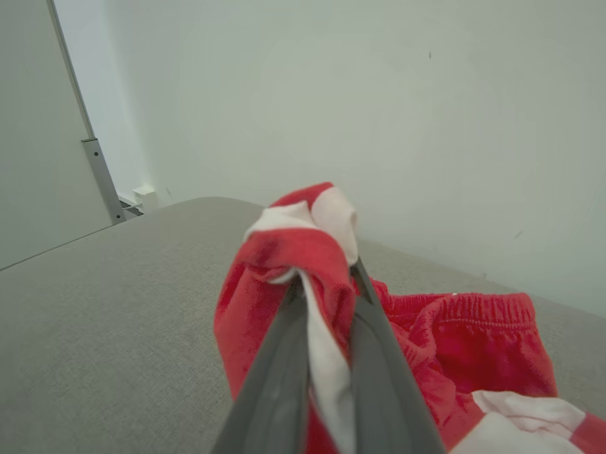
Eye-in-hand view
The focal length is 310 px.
Check the photo: how much farther is the surface at [567, 138] than the surface at [193, 376]?
(A) 9.3 inches
(B) 5.2 inches
(C) 3.0 inches
(D) 1.7 inches

(B) 5.2 inches

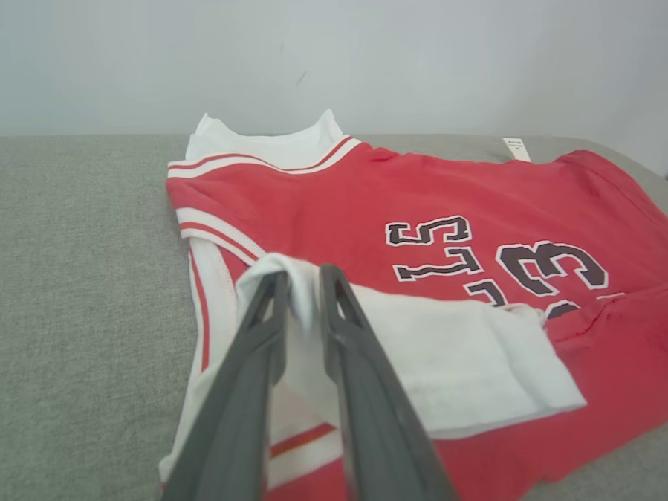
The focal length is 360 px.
Check the photo: how much farther is the surface at [169, 152] than the surface at [467, 360]?
(A) 23.1 inches
(B) 48.3 inches
(C) 11.1 inches
(D) 5.3 inches

(D) 5.3 inches

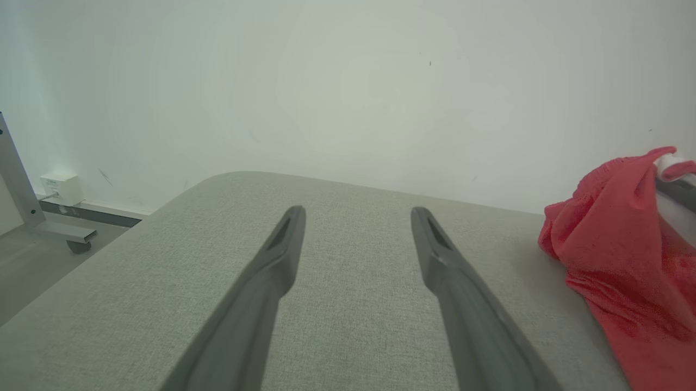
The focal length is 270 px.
Check the photo: how much farther is the surface at [162, 36] than the surface at [353, 262]?
(A) 5.4 inches
(B) 23.1 inches
(C) 11.1 inches

(C) 11.1 inches

